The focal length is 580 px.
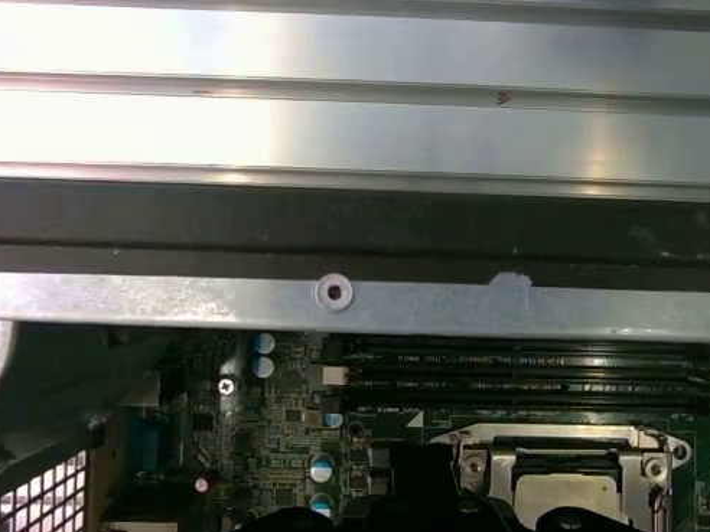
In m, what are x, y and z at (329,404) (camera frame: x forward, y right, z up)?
(0.204, -0.009, -0.049)

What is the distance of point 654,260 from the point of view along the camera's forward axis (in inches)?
2.86

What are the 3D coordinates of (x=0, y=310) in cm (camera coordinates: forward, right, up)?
(7.6, -4.6, -0.6)

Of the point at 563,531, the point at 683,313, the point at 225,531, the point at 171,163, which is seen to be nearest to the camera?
the point at 683,313

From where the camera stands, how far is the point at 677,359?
8.50 inches

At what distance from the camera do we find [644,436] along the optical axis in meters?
0.216

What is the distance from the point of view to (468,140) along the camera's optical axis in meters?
0.249

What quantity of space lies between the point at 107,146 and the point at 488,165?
6.50 inches

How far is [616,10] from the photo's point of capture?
0.248 metres

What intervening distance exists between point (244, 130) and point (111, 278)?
0.606 ft

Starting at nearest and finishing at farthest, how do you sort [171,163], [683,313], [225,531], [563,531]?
[683,313]
[563,531]
[225,531]
[171,163]

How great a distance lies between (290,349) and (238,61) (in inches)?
5.04

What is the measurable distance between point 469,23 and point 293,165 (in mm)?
101

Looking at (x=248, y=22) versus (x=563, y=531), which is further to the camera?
(x=248, y=22)

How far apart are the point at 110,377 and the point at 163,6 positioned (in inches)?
7.07

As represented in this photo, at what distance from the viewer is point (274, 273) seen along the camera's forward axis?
7.5 cm

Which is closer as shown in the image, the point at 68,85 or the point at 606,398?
the point at 606,398

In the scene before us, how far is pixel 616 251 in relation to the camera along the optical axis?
0.073 metres

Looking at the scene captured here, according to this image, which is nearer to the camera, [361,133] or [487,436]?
[487,436]

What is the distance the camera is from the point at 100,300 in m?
0.076

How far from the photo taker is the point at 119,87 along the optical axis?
0.821 feet

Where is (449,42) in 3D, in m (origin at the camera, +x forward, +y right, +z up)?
(0.250, 0.042, 0.100)
